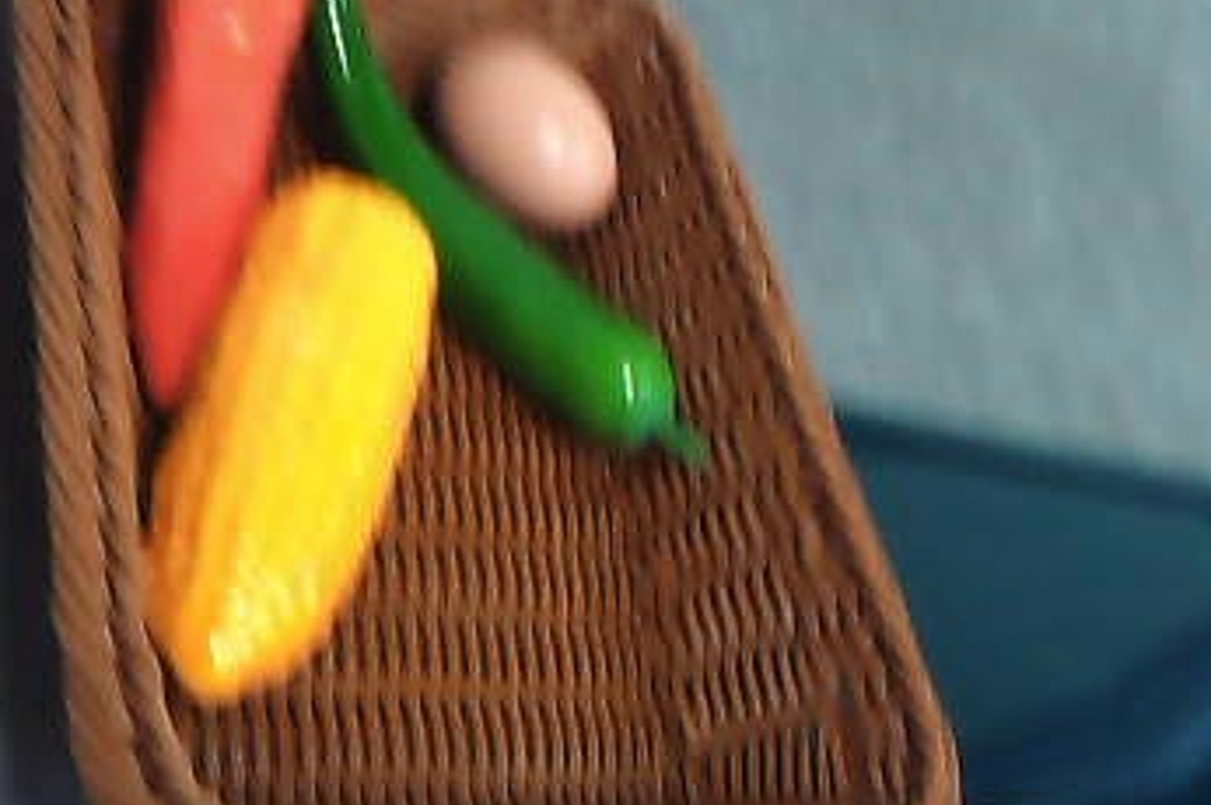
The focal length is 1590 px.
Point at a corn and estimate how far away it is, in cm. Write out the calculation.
Position in the image: (274, 470)
Edges: (192, 402), (390, 481)
Apparent span = √((390 - 192)² + (481 - 402)²) = 213 px
Actual span ≈ 4.4 cm
Depth = focal length × actual span / apparent span = 1590 × 4.4 / 213 = 32.8 cm
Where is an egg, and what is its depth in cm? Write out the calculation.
Position in the image: (526, 124)
Edges: (454, 53), (607, 206)
Apparent span = √((607 - 454)² + (206 - 53)²) = 216 px
Actual span ≈ 6.2 cm
Depth = focal length × actual span / apparent span = 1590 × 6.2 / 216 = 45.6 cm
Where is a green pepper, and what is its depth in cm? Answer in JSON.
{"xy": [554, 334], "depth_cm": 41.5}
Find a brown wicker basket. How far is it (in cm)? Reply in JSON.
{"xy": [603, 680], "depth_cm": 40.3}
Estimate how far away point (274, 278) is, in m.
0.349
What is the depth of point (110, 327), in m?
0.307
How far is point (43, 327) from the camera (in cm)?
30.2
